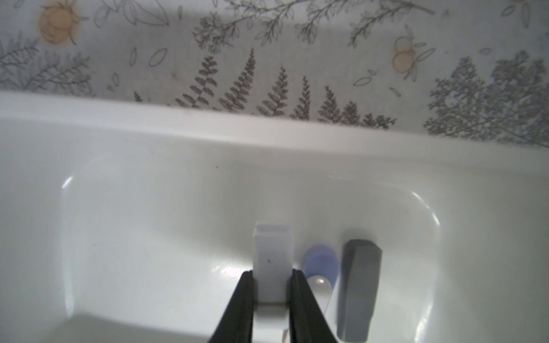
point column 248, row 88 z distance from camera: 10.4 centimeters
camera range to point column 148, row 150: 10.6 centimeters
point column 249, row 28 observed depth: 10.0 centimeters
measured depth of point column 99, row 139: 10.6 centimeters
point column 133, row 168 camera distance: 10.7 centimeters
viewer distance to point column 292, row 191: 10.6 centimeters
